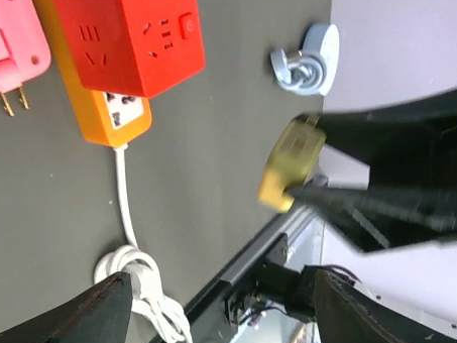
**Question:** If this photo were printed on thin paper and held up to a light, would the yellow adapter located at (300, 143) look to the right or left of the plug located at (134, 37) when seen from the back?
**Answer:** left

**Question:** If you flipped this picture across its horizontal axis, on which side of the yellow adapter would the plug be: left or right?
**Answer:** left

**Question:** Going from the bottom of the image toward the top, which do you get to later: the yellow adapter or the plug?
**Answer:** the plug

